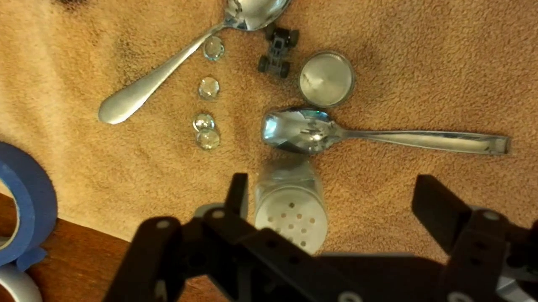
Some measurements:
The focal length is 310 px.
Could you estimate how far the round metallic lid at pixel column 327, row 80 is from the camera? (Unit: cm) 25.1 centimetres
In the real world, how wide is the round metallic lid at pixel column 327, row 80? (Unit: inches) 1.7 inches
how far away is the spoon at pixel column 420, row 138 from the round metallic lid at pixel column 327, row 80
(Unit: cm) 9.1 centimetres
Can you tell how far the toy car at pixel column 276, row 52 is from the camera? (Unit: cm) 23.8 centimetres
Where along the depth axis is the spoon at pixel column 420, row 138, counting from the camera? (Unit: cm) 25.4 centimetres
